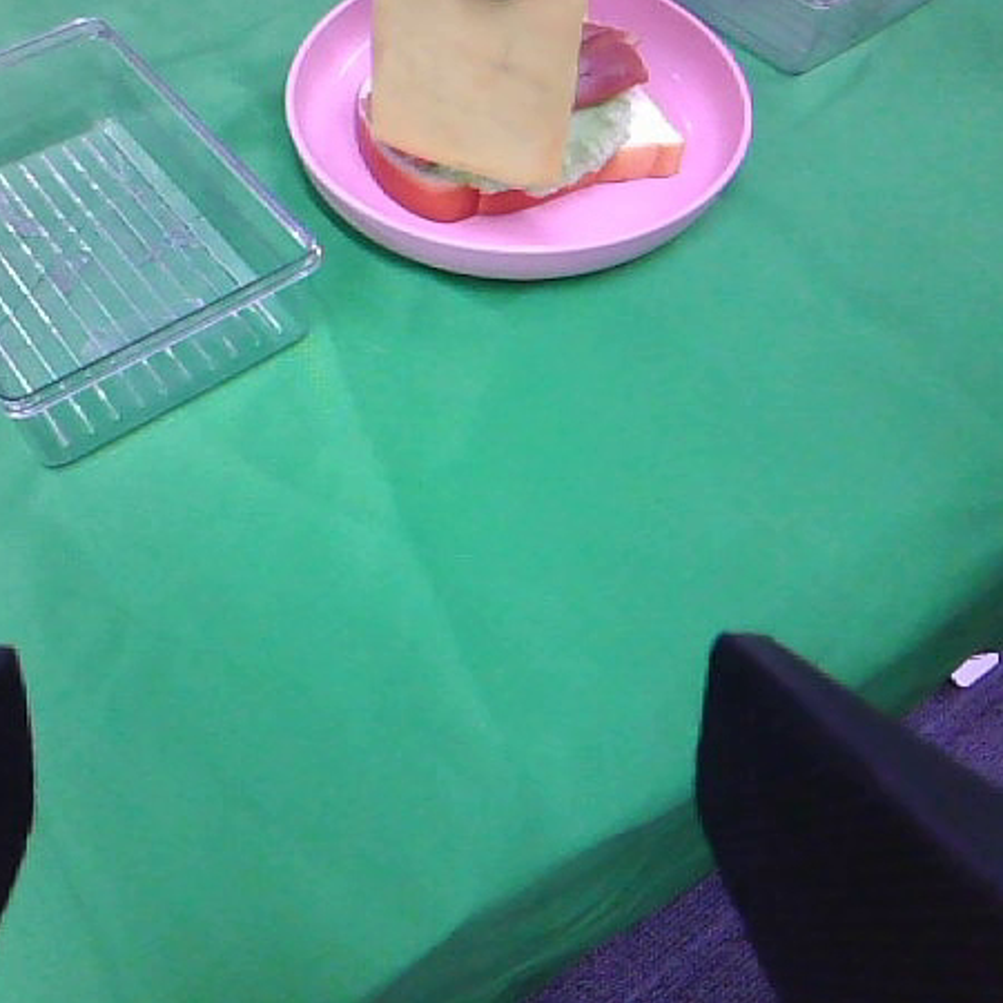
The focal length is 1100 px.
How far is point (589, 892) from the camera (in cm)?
36.4
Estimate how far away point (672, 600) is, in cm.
38.8
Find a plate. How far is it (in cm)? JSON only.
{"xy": [600, 226], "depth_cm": 48.9}
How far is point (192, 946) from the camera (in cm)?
32.5
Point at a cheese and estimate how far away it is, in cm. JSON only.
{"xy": [471, 65], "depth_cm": 43.4}
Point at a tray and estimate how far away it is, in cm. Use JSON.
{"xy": [101, 252], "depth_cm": 49.2}
